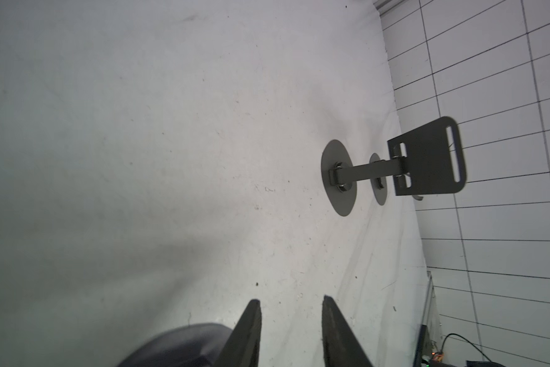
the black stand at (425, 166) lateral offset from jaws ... 12.6 centimetres right
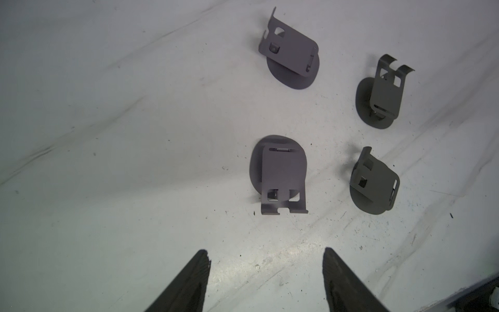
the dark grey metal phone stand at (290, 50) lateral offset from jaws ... 4.4 centimetres right
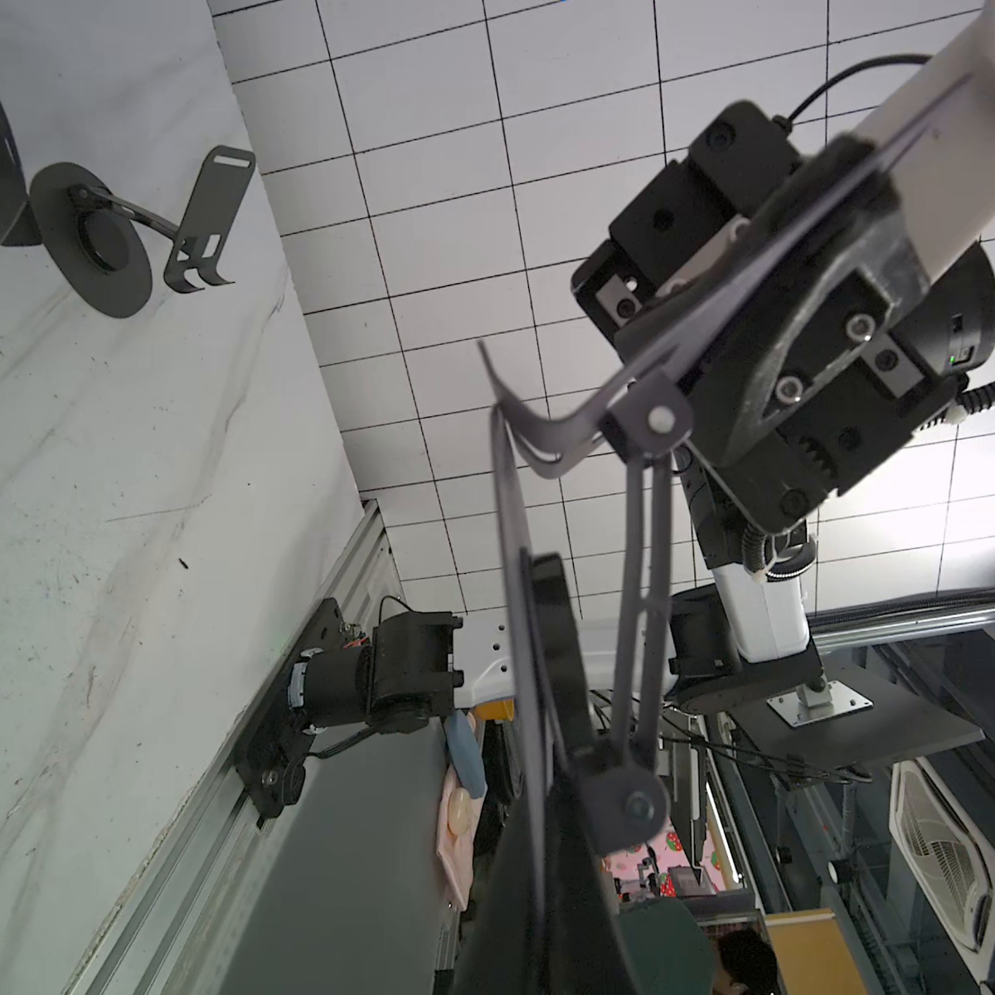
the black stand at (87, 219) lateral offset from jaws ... 26.7 centimetres left
